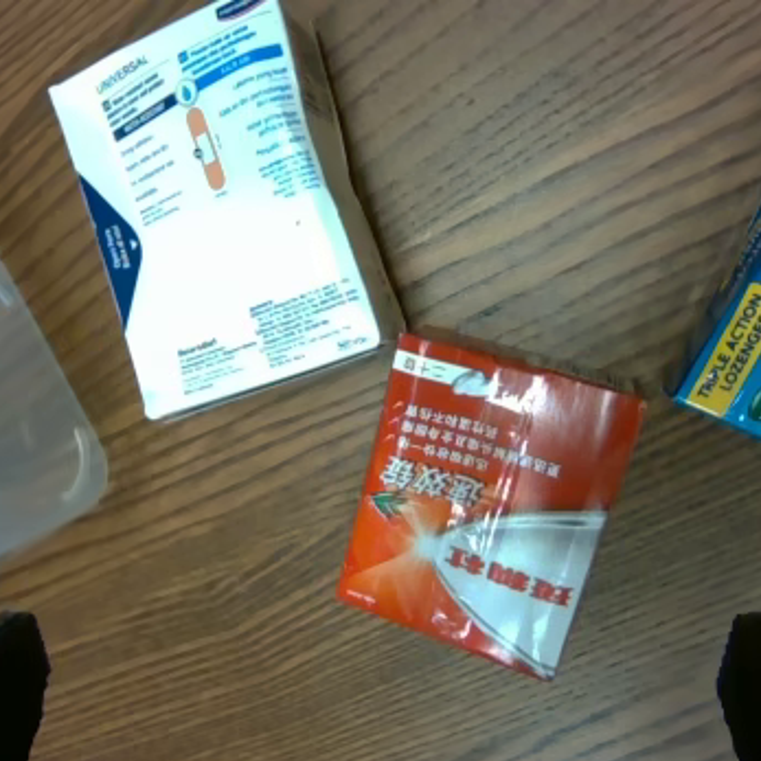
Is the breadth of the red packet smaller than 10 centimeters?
yes

